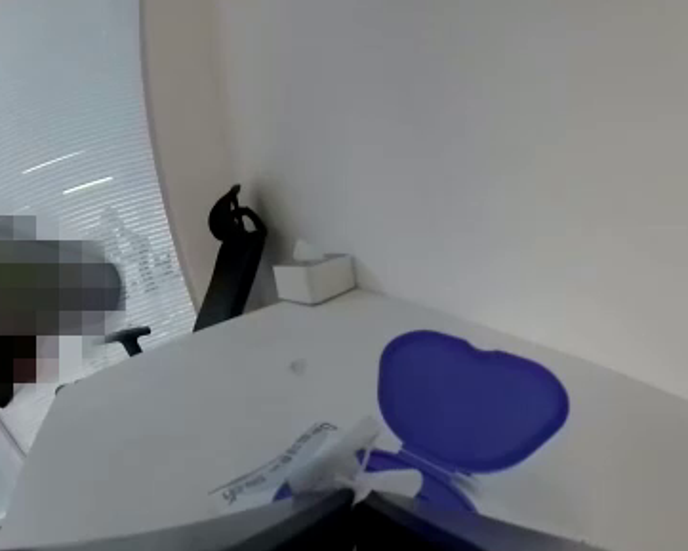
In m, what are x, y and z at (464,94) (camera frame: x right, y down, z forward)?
(0.130, -0.212, 0.303)

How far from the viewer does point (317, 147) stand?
580 mm

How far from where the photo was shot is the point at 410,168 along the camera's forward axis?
15.71 inches

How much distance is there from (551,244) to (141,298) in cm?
132.5

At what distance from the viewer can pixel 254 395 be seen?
26.7cm

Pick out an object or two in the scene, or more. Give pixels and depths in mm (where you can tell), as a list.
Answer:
- wet wipe (363, 473)
- lid (471, 401): 138 mm

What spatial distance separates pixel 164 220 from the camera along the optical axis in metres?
1.075

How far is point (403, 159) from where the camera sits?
0.407 metres

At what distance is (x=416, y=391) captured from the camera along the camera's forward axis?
0.512ft

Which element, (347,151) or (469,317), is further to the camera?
(347,151)

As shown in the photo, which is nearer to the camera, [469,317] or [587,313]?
[587,313]

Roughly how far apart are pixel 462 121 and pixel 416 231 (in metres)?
0.159

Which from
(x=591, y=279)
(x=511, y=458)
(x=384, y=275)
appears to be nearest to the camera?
(x=511, y=458)

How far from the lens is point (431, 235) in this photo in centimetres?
39.4

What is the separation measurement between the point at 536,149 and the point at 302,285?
1.285 ft

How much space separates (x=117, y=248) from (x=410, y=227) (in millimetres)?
1149

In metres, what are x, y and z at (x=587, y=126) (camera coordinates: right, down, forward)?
(0.209, -0.146, 0.205)

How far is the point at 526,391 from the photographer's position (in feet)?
0.413
